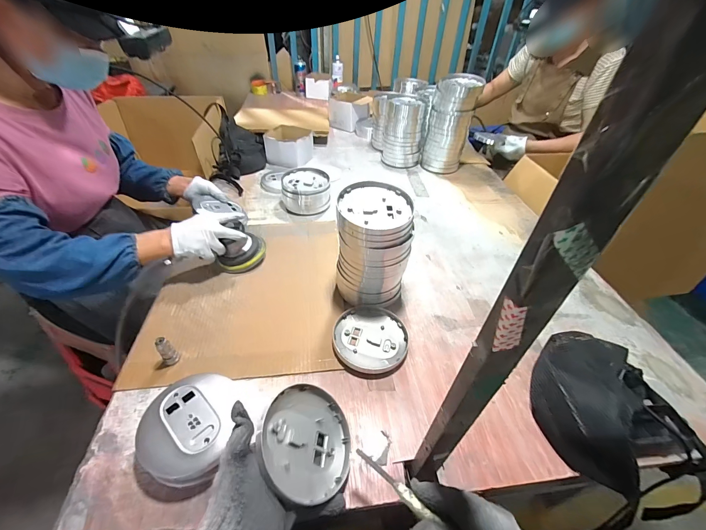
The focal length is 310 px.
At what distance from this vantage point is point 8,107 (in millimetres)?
511

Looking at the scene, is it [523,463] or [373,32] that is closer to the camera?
[523,463]

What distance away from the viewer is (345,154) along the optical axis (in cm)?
116.3

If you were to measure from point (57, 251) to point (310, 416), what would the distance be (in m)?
0.489

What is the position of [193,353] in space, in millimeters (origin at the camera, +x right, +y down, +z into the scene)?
(-277, 154, 543)

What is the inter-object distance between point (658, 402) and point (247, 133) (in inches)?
47.94

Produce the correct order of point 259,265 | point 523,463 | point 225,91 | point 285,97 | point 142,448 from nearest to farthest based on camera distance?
point 142,448
point 523,463
point 259,265
point 285,97
point 225,91

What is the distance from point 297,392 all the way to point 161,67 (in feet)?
5.939

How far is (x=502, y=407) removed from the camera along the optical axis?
498 mm

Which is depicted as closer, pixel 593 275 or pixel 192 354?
pixel 192 354

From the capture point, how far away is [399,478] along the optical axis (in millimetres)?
422

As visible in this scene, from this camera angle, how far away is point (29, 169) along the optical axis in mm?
527

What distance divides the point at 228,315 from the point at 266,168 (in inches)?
24.49

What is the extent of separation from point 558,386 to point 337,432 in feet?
1.120

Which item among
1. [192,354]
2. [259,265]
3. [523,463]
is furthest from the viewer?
[259,265]

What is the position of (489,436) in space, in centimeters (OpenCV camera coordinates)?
(20.4, 25.5, 46.8)

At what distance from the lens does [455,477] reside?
42.4 cm

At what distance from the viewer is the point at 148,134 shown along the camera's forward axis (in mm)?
1210

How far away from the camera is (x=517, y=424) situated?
18.92 inches

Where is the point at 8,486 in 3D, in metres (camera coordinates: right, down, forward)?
(-1.049, 0.673, 0.955)

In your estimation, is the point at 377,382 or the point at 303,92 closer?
the point at 377,382

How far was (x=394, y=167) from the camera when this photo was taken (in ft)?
3.622

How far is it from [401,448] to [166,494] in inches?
12.19
